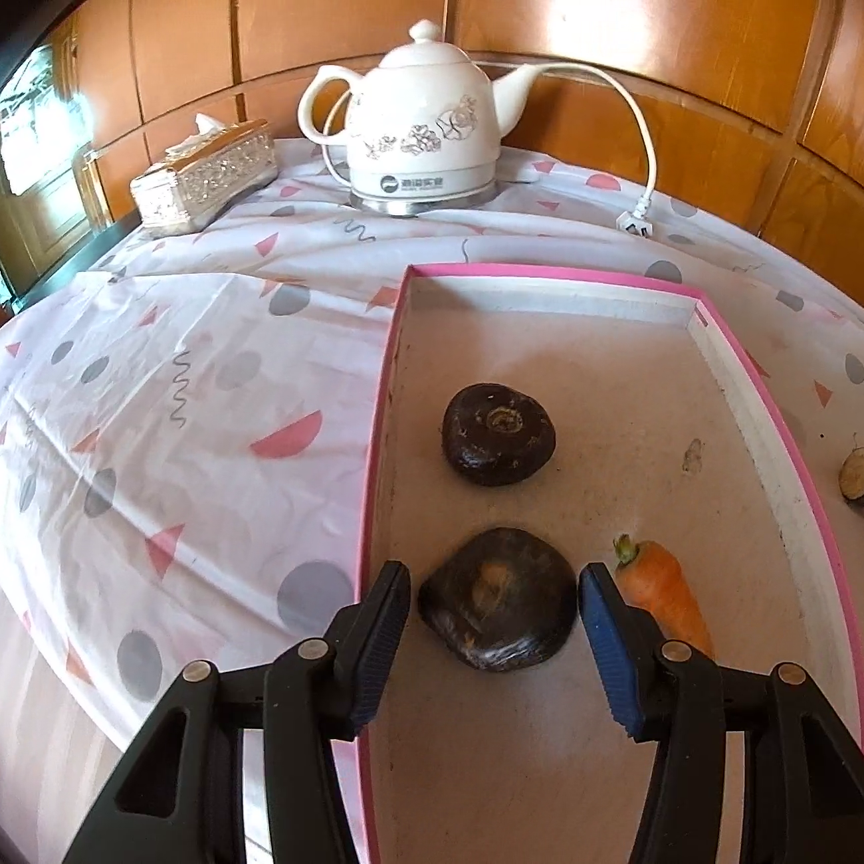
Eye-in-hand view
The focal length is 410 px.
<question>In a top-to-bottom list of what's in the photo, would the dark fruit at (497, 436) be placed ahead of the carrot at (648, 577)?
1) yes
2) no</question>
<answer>1</answer>
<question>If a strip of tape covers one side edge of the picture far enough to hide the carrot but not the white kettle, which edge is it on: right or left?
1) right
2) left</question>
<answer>1</answer>
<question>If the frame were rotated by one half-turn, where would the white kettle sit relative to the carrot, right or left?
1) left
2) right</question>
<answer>2</answer>
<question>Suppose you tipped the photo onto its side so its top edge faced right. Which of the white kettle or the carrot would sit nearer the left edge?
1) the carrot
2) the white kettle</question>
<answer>1</answer>
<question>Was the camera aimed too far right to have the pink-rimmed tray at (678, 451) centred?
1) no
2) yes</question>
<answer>1</answer>
